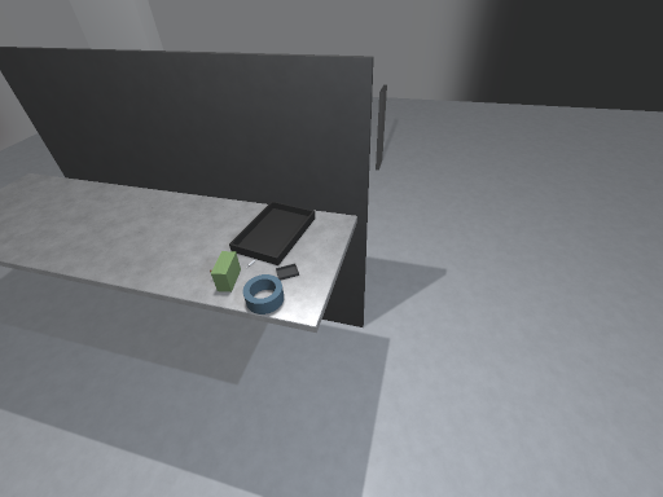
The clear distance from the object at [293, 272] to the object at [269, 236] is 2.0 cm.
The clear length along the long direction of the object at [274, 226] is 27.0 cm.
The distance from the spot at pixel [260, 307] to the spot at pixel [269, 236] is 35.0 cm.
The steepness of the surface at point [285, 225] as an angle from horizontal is 0 deg.
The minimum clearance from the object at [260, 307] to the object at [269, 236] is 8.7 cm.
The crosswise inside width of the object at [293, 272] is 4.3 cm.
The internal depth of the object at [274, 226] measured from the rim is 2.9 cm.
